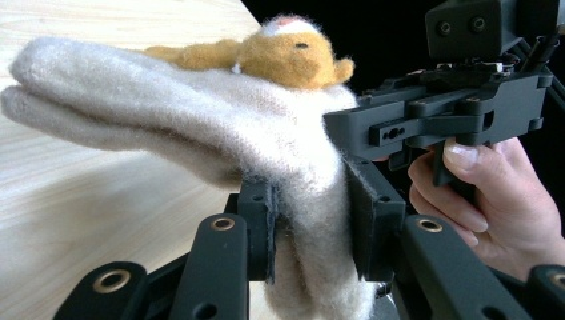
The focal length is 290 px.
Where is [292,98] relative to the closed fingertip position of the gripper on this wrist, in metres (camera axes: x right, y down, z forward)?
(-0.006, -0.033, 0.003)

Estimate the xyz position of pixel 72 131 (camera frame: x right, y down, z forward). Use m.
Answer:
(-0.086, -0.012, 0.117)

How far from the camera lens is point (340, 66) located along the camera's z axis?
0.130 meters

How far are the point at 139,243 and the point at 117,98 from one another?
0.464 ft

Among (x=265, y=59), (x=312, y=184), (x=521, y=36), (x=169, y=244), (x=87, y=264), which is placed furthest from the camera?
(x=169, y=244)

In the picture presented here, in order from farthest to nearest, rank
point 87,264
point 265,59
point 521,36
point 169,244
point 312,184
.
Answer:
point 169,244 → point 87,264 → point 521,36 → point 265,59 → point 312,184

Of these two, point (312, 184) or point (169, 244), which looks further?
point (169, 244)

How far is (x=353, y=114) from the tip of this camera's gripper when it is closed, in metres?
0.033

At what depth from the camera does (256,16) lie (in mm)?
603

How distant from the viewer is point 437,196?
0.182 meters

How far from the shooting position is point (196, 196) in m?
0.266

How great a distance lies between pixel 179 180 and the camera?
0.262m

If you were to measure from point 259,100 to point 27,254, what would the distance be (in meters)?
0.172

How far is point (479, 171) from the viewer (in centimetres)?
14.8

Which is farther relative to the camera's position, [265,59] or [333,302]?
[265,59]

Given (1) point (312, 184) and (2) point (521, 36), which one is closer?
(1) point (312, 184)

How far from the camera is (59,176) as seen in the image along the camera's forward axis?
202mm

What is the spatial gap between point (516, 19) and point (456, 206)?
0.356 ft

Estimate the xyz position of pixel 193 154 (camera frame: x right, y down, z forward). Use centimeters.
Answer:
(-3.2, -0.2, 10.4)

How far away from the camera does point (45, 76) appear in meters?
0.098

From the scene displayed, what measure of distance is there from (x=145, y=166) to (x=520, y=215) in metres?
0.271

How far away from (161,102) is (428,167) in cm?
15.6

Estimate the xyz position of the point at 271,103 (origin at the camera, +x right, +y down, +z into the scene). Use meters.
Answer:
(-0.004, -0.022, 0.114)

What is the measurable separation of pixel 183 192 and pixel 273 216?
0.649 feet

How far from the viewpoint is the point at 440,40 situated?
18.1cm

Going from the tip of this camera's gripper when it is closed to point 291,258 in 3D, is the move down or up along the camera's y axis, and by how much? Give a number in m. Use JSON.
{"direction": "down", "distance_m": 0.022}

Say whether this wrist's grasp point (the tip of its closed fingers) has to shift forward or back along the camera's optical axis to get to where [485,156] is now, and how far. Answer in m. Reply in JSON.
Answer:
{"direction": "forward", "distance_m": 0.033}
